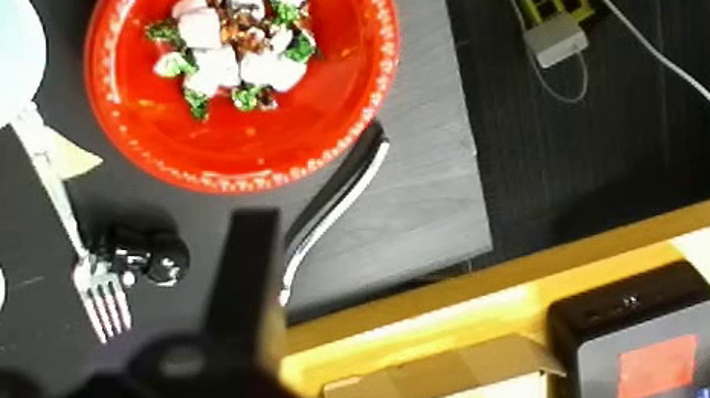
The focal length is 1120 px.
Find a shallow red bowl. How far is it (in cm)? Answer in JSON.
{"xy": [242, 154], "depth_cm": 68.9}
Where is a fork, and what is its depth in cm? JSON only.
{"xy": [98, 284], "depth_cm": 75.1}
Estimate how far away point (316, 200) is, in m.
0.772
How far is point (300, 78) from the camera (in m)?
0.696
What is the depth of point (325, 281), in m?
0.814
